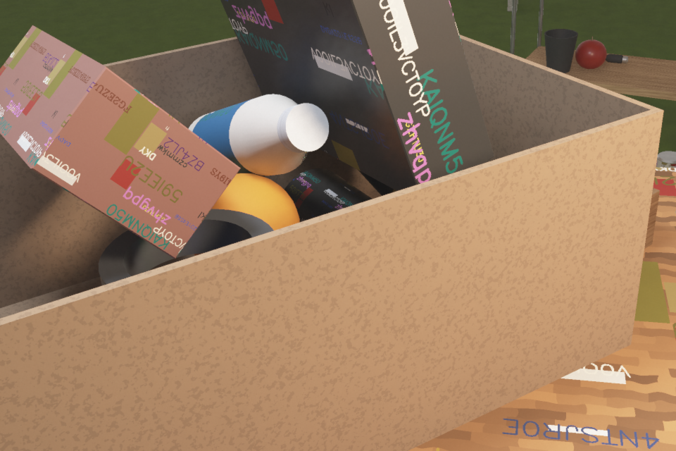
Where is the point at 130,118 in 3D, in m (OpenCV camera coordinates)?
(-0.109, -0.056, 0.467)

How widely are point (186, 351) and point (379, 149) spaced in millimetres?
203

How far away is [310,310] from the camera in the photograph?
0.441 m

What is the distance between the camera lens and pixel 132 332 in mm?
392

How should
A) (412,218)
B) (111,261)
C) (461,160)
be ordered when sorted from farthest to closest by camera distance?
(461,160)
(111,261)
(412,218)

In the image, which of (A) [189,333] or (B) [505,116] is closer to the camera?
(A) [189,333]

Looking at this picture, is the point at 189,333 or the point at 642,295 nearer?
the point at 189,333

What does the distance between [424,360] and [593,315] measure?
0.444 ft

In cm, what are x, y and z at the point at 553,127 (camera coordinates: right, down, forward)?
(14.6, -6.6, 60.3)

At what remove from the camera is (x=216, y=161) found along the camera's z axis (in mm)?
500

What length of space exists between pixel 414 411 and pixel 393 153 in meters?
0.154

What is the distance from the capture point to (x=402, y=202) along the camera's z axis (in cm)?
44.5

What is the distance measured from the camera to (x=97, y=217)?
27.05 inches

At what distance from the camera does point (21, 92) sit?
52.5cm

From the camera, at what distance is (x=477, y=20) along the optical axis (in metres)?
3.670

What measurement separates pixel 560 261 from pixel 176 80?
12.70 inches

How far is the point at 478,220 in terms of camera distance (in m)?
0.478

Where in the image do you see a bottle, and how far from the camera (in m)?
(265,133), 0.569 m
